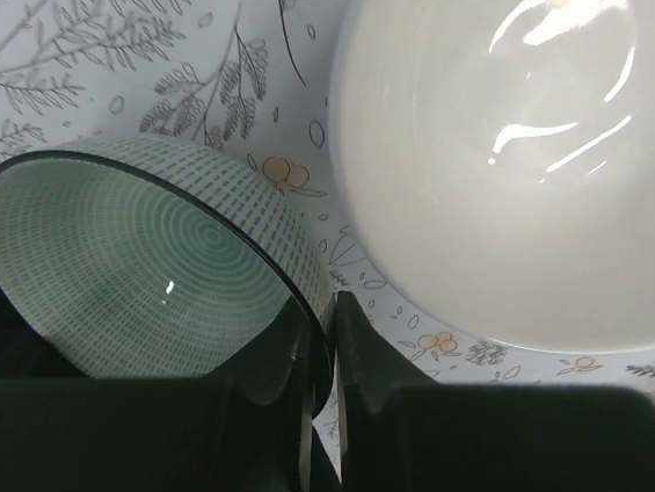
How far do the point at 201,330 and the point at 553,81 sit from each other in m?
0.146

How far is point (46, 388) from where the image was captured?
0.033 metres

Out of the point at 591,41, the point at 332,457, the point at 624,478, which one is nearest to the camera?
the point at 624,478

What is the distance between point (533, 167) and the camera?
15.3cm

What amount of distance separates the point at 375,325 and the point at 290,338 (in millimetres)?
117

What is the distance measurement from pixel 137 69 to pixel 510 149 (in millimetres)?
128

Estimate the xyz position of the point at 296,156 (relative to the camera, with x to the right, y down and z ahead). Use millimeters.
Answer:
(-11, -33, 165)

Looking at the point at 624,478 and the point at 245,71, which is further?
the point at 245,71

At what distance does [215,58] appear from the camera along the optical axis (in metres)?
0.148

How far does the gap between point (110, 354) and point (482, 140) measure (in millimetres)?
148

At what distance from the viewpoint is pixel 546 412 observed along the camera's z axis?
31mm

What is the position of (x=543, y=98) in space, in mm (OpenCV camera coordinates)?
(68, -46, 141)

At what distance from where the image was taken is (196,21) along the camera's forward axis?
0.142 metres

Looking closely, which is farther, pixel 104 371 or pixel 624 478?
pixel 104 371

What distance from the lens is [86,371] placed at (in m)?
0.158

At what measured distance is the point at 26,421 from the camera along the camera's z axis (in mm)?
31

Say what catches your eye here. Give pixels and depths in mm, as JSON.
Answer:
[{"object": "pale-green-inside bowl", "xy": [142, 262], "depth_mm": 163}]

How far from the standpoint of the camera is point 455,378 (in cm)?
22.6
